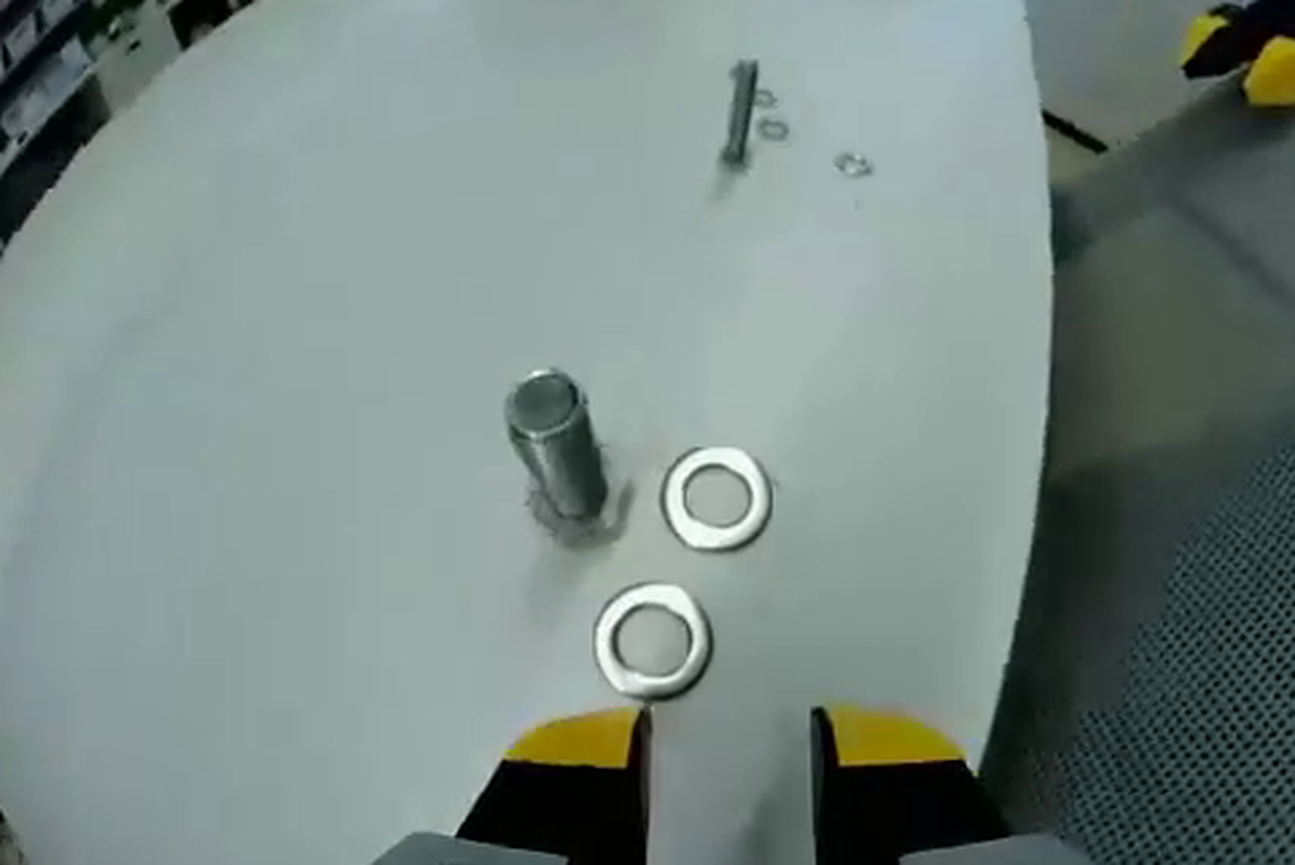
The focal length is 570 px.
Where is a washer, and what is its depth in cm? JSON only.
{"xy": [666, 596], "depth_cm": 17.6}
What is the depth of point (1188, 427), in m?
0.181
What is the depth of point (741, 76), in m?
0.218
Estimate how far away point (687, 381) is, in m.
0.210
